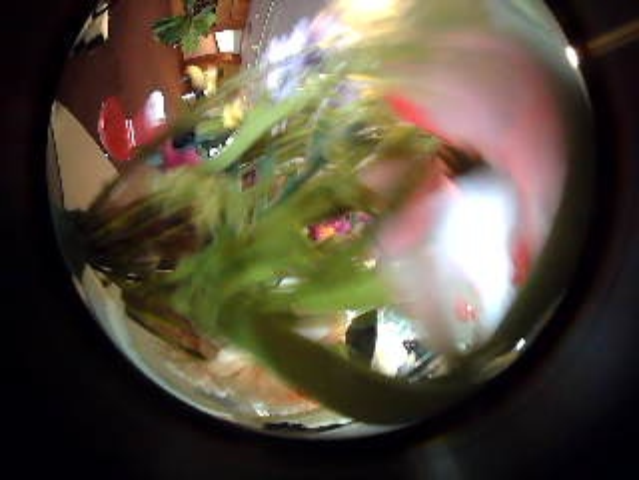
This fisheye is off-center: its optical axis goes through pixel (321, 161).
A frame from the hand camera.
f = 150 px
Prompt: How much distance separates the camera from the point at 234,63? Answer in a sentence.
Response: The point at 234,63 appears at a camera distance of 4.74 m.

